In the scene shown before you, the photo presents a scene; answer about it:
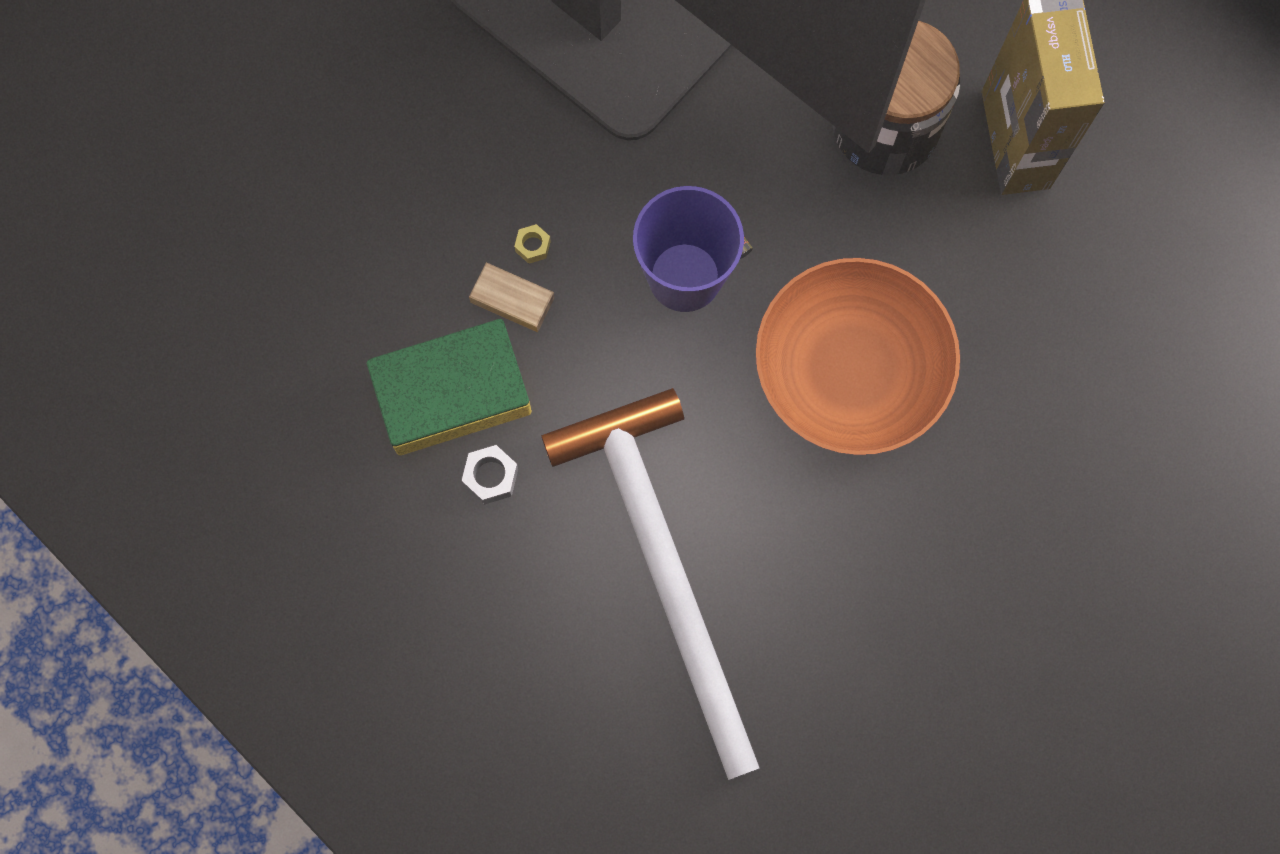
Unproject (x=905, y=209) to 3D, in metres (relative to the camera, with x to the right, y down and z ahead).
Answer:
(0.217, -0.178, 1.443)

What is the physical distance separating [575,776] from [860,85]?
55.3 centimetres

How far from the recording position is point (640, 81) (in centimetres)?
145.8

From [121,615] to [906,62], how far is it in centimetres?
73.7

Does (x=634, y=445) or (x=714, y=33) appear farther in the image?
(x=714, y=33)

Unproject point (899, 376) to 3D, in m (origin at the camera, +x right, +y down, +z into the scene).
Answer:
(0.206, -0.040, 1.406)

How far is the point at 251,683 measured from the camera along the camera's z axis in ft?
4.434

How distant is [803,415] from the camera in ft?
4.557

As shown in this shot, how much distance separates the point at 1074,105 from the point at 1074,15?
71 mm

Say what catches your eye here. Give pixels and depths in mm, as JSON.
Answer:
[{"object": "nut", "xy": [528, 234], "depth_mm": 1427}, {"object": "sponge", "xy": [449, 387], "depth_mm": 1366}]

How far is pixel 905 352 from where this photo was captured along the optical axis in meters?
1.410

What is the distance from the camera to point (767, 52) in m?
1.317

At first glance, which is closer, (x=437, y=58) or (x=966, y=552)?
(x=966, y=552)

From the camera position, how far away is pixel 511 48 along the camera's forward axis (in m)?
1.465

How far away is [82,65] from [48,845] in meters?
1.167

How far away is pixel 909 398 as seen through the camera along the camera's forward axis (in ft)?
4.585

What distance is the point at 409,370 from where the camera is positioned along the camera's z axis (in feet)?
4.493
